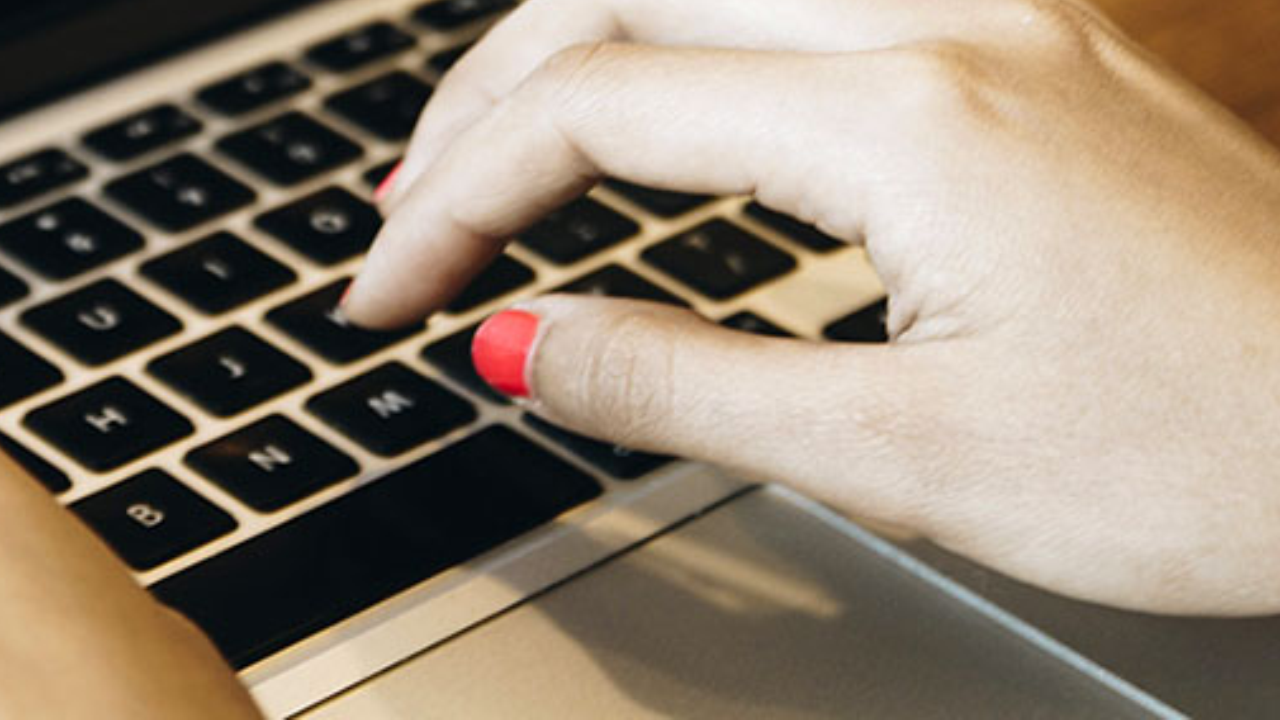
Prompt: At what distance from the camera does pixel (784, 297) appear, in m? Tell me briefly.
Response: Around 0.551 metres.

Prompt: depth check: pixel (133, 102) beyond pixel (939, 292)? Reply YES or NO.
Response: YES.

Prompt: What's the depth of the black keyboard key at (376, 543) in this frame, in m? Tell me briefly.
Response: Roughly 0.499 metres.

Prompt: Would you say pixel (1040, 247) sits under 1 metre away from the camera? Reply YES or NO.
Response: YES.

